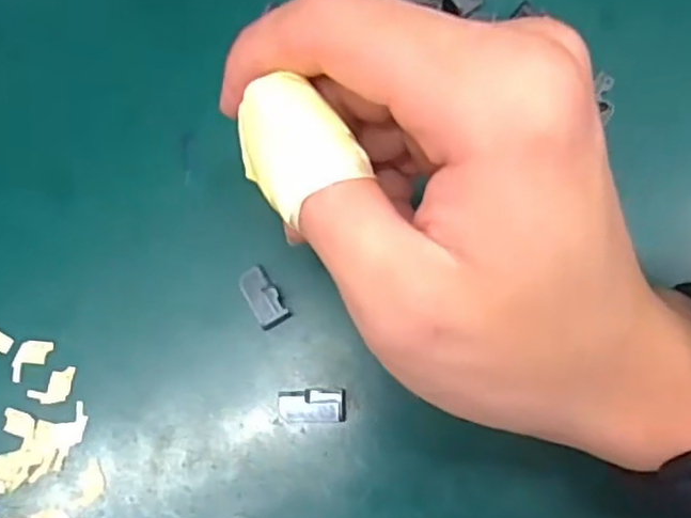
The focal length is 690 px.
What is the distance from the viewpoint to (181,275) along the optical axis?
0.242 metres

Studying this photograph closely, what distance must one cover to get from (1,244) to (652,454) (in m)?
0.220

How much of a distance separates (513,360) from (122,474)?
145 millimetres

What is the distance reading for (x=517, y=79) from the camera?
129 mm

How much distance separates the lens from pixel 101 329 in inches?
9.37

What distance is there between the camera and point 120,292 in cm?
24.2

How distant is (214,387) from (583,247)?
138mm

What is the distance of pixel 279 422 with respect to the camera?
22.8 cm

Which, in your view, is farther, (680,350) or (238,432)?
(238,432)

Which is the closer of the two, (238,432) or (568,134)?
(568,134)

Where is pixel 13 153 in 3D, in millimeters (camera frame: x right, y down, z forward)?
(-120, -38, 251)

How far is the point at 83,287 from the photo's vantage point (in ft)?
0.795

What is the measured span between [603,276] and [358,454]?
111 millimetres

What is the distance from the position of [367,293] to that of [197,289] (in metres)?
0.113

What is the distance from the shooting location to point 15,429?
22.9 cm

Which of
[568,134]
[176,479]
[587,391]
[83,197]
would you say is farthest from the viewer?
[83,197]

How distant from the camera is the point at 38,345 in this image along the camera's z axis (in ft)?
0.775

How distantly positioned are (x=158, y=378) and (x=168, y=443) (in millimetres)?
22

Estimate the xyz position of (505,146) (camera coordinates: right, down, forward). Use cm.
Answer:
(3.0, -2.1, 13.2)

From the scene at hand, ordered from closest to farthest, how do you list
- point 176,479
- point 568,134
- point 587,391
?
point 568,134 < point 587,391 < point 176,479

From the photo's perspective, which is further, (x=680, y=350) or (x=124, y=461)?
(x=124, y=461)

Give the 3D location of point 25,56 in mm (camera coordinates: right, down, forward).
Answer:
(-117, -73, 254)

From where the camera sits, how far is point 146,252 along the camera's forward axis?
0.245 meters
